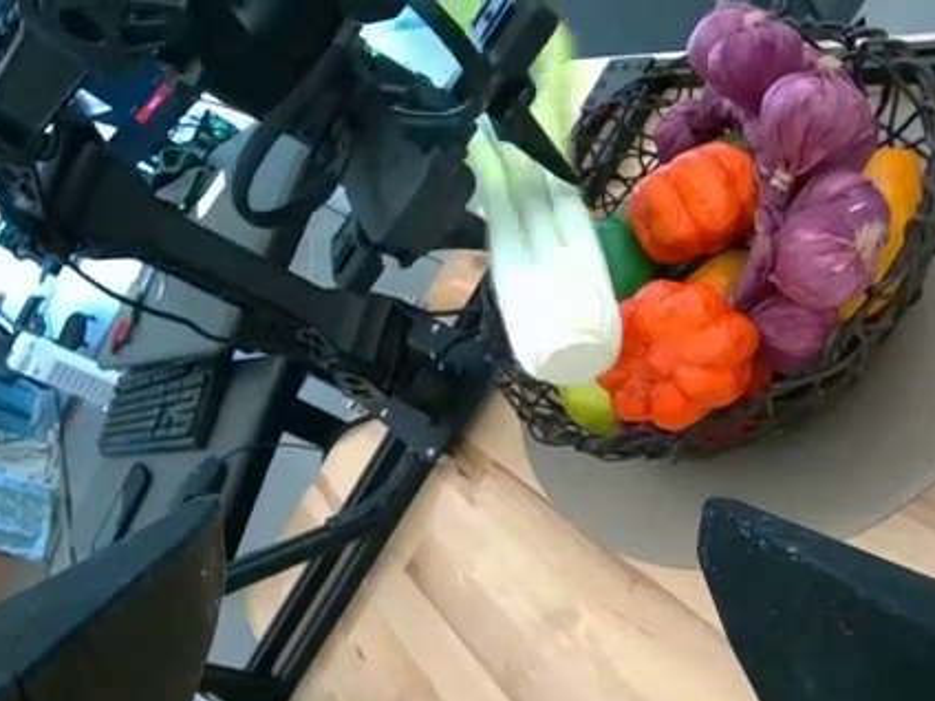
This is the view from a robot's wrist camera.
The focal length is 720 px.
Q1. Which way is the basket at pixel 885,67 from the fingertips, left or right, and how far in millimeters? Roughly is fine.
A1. Estimate: 259 millimetres right.

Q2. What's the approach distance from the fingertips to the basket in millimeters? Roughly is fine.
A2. About 344 millimetres.

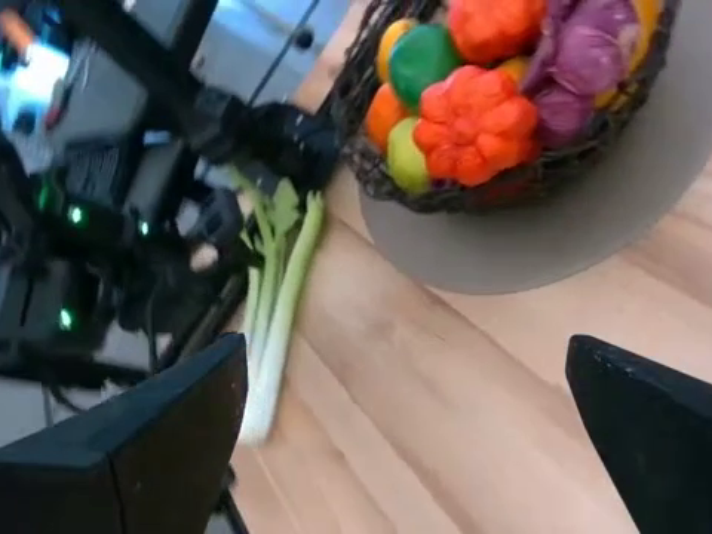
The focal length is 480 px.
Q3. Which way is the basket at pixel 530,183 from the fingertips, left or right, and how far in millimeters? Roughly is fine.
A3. Estimate: 110 millimetres right.

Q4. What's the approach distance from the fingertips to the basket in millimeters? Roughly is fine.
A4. About 266 millimetres.

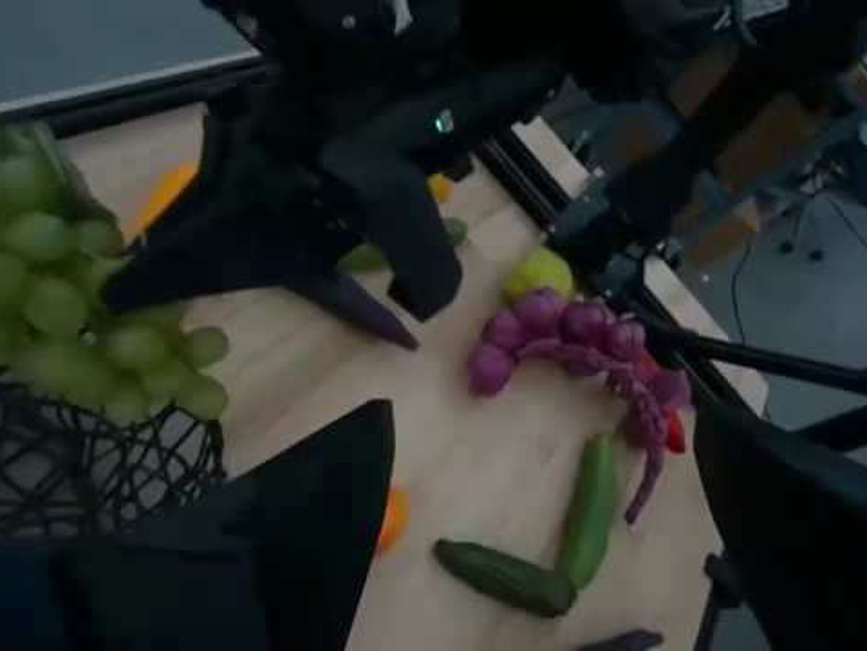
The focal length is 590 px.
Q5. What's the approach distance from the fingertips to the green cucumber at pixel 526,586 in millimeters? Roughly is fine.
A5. About 290 millimetres.

